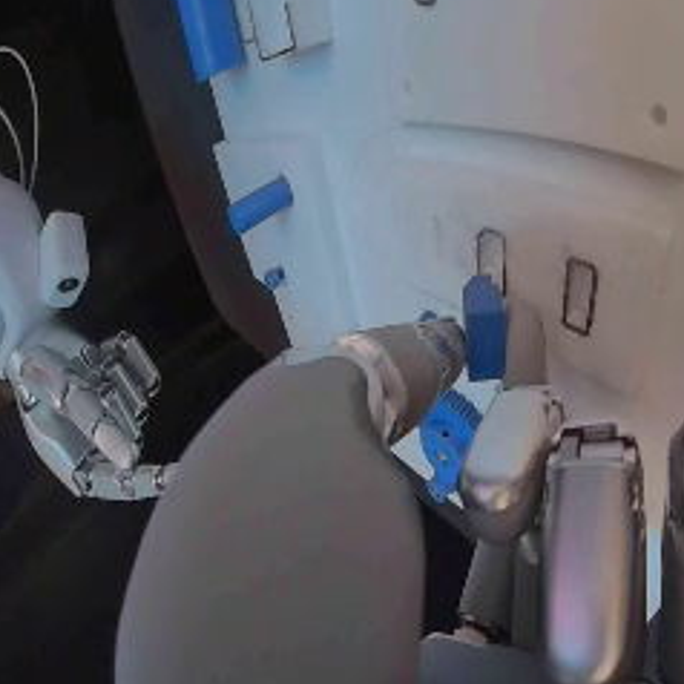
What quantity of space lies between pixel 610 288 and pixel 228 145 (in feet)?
0.86

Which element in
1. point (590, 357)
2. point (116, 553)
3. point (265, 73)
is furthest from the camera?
point (116, 553)

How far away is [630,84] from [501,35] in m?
0.04

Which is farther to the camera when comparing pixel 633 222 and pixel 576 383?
pixel 576 383

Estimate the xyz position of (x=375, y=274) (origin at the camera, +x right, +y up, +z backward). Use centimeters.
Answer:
(1.8, 3.0, -21.8)

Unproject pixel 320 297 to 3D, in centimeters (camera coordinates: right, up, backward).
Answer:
(-1.5, 2.4, -26.8)

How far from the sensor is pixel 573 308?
4.77 inches

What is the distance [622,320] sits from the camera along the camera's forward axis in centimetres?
10.7

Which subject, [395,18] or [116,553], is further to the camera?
[116,553]

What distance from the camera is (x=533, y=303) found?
13.4cm

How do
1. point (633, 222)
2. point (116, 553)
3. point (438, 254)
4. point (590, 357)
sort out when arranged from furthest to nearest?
point (116, 553), point (438, 254), point (590, 357), point (633, 222)

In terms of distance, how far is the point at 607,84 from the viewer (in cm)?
8.2

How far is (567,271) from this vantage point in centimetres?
11.7

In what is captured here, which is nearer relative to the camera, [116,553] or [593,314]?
[593,314]

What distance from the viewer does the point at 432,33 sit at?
0.12 m

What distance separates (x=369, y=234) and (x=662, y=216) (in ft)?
0.47

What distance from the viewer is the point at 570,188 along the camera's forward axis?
4.23 inches

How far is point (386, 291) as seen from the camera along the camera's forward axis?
0.22 metres

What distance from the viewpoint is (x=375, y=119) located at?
169 millimetres

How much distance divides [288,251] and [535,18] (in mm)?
201

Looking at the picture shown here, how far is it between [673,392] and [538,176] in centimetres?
7.8

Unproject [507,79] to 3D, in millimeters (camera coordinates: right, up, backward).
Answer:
(47, 67, -106)

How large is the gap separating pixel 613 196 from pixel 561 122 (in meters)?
0.02
